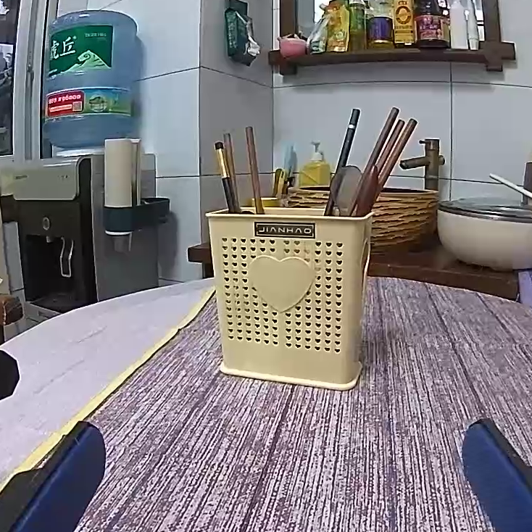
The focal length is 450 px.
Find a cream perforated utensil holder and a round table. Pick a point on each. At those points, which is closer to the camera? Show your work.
Cream perforated utensil holder: pixel (291, 300), depth ≈ 38.6 cm
Round table: pixel (319, 515), depth ≈ 24.0 cm
Comparison: 24.0 < 38.6
Closer to the camera: round table
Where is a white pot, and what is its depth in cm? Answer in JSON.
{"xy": [493, 232], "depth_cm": 80.0}
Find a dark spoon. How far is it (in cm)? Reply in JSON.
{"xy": [345, 184], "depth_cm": 40.6}
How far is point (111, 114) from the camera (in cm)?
105.0
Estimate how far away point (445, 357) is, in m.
0.454
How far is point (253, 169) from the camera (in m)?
0.437
